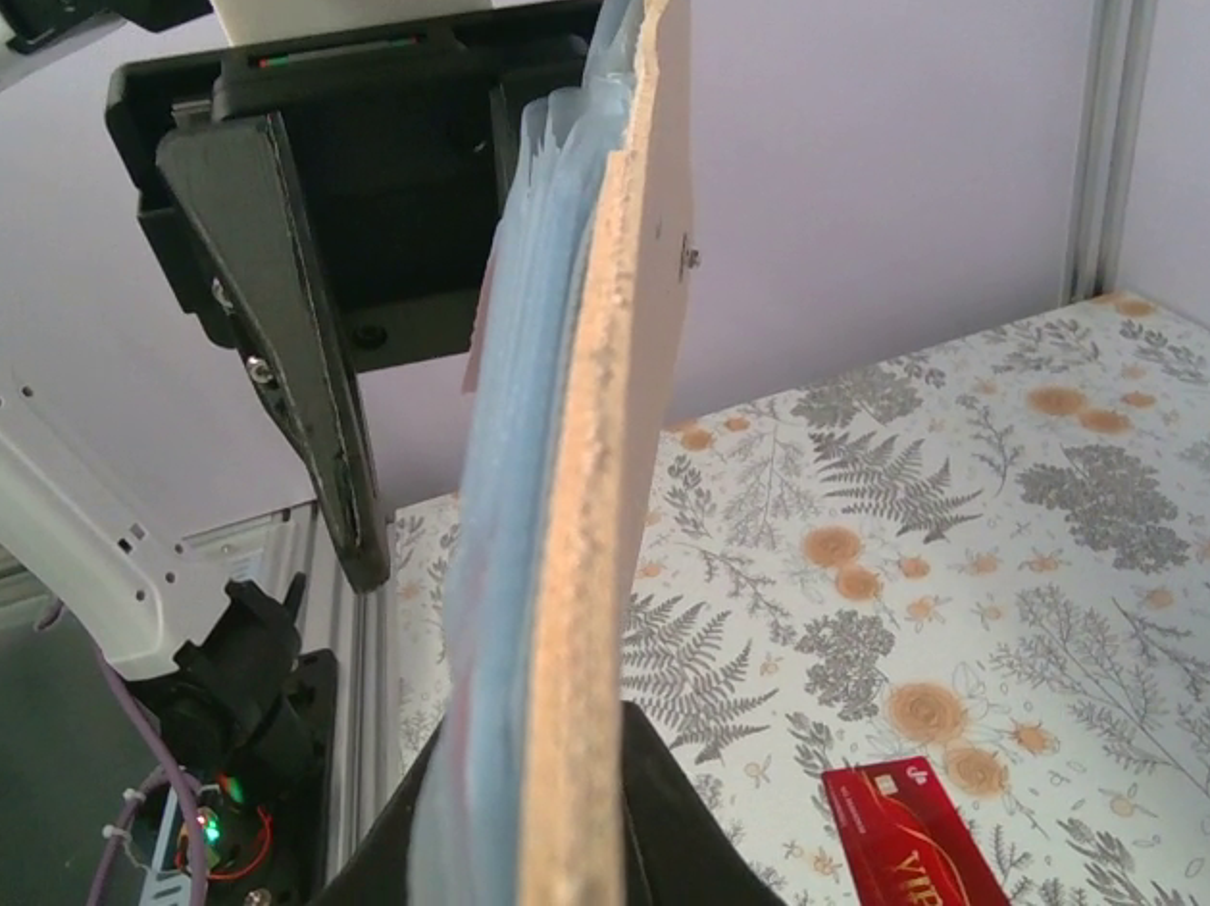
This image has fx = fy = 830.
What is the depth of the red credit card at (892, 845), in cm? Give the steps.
Physical size ~ 6.1 cm
Edges: (849, 859), (962, 823)
Apparent size = sqrt((962 - 849)**2 + (859 - 823)**2) = 119 px
Depth = focal length * physical size / apparent size = 830 * 6.1 / 119 = 42.5 cm
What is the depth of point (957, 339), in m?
0.804
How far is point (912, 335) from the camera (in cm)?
79.6
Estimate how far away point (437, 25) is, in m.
0.153
